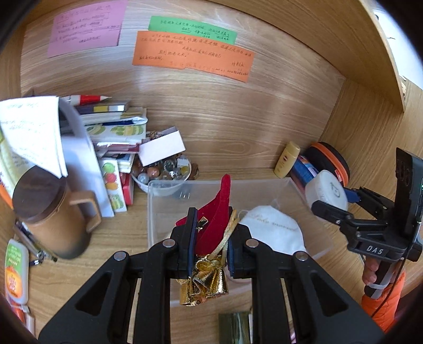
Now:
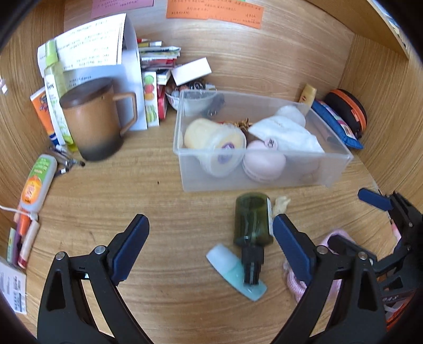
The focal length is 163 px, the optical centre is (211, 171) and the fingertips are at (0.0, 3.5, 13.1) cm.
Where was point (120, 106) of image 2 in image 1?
[80, 205]
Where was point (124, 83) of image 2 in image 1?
[81, 172]
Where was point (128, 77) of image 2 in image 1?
[83, 166]
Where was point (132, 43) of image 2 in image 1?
[79, 130]
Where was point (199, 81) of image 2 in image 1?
[170, 159]
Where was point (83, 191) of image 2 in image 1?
[63, 292]
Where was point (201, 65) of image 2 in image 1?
[172, 141]
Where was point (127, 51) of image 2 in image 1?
[76, 139]
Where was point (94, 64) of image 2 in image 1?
[37, 163]
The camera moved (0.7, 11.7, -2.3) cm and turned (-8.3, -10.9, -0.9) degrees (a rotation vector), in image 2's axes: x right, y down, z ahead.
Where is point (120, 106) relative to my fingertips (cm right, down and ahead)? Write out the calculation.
Match in image 1: (80, 205)
Lens distortion: too large to triangulate
Depth ≈ 22.1 cm
Right of the camera ≈ -14.9 cm
Down from the camera ≈ -10.5 cm
Offset = (right, down, depth) - fingertips = (-14.9, -10.5, 22.1) - (0.0, 3.5, 13.1) = (-14.9, -14.0, 9.0) cm
Would the fingertips close on that exact spot? no
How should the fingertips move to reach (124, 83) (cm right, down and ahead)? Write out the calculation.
Match in image 1: (81, 172)
Lens distortion: too large to triangulate
Depth ≈ 20.7 cm
Right of the camera ≈ -13.9 cm
Down from the camera ≈ -14.2 cm
Offset = (right, down, depth) - fingertips = (-13.9, -14.2, 20.7) - (0.0, 3.5, 13.1) = (-13.9, -17.7, 7.6) cm
Would the fingertips close on that exact spot? no
